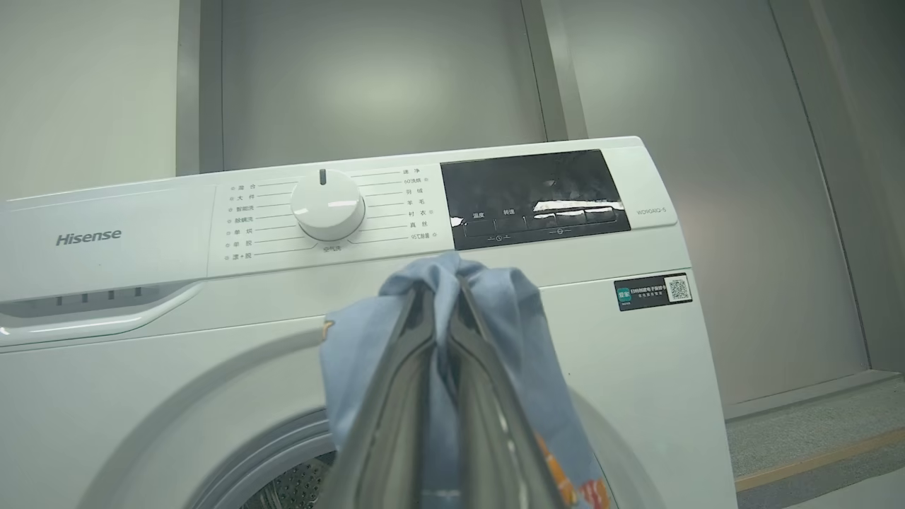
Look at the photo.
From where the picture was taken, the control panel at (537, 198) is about 30.6 cm away.
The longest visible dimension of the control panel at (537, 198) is 15.8 cm.
